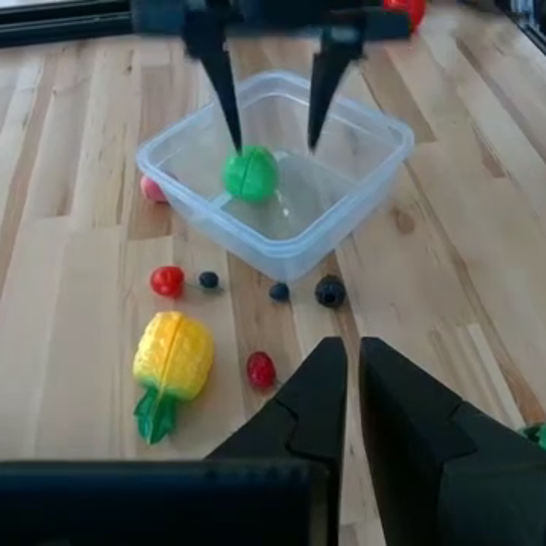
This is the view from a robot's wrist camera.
Is the yellow fruit seen at (x=175, y=354) horizontally offset to the right of the gripper?
=> no
To put the round red toy fruit seen at (x=261, y=373) where the yellow fruit seen at (x=175, y=354) is, should it go right or left in the photo?
=> left
Would the fingertips undershoot the level of the round red toy fruit seen at (x=261, y=373) were the gripper moved 30 cm forward along its axis?
=> no
